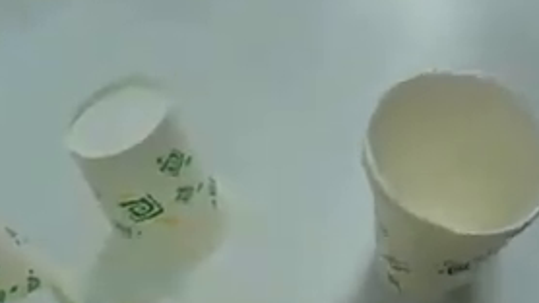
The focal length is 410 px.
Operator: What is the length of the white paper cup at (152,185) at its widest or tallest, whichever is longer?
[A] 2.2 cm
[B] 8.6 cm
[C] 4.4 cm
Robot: B
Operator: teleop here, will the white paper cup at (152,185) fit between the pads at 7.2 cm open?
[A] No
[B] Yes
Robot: B
